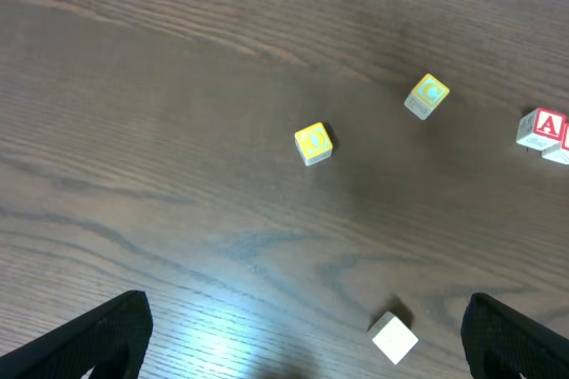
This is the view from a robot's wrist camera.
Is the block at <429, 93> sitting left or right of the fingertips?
right
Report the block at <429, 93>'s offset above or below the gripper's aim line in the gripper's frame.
0.7 cm up
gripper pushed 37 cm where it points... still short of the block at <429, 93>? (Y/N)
N
